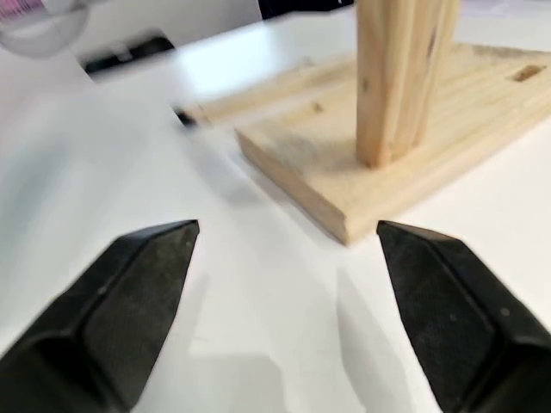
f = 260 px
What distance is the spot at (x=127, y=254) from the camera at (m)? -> Roughly 0.064 m.
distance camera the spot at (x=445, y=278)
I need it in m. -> About 0.061 m from the camera.
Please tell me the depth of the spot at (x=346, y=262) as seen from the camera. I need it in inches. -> Its depth is about 5.4 in.
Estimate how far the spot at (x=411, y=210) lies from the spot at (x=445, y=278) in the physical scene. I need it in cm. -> It comes to 10.3 cm.
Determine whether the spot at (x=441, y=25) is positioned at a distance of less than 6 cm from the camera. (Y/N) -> N
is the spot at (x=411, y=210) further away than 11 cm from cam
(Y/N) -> Y
